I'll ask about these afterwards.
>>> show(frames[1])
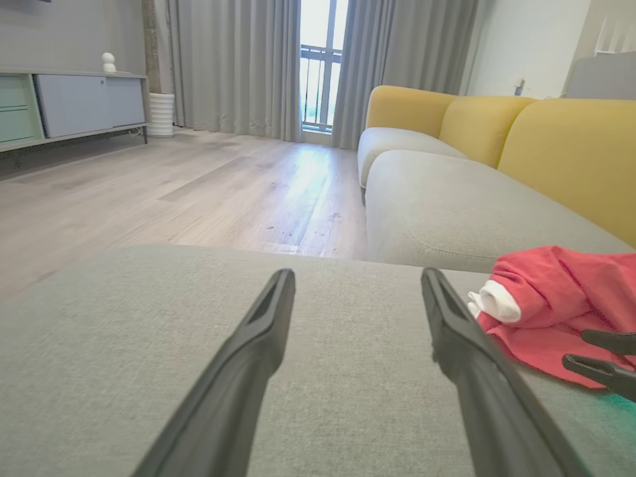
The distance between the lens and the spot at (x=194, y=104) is 354 cm.
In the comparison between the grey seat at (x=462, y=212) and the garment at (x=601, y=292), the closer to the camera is the garment.
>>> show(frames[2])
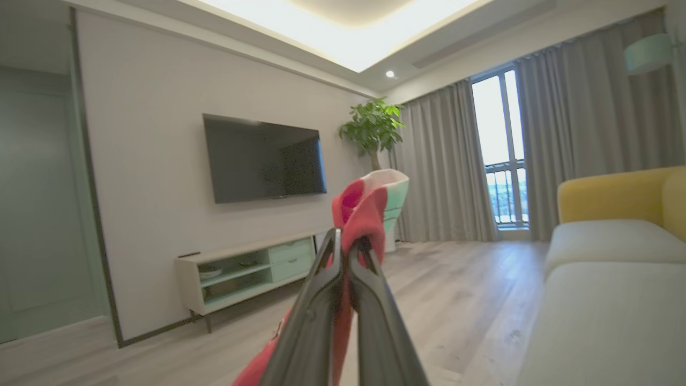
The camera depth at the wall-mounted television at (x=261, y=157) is 241 cm.
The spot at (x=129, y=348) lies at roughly 167 cm from the camera.
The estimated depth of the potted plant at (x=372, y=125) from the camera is 315 cm.
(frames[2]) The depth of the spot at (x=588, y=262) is 105 cm.
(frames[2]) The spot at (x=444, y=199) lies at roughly 355 cm from the camera.
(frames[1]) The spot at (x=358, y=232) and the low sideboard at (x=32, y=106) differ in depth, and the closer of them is the spot at (x=358, y=232).
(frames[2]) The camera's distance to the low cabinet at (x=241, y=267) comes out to 207 cm.
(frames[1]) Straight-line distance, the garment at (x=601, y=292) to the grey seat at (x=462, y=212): 46 cm.
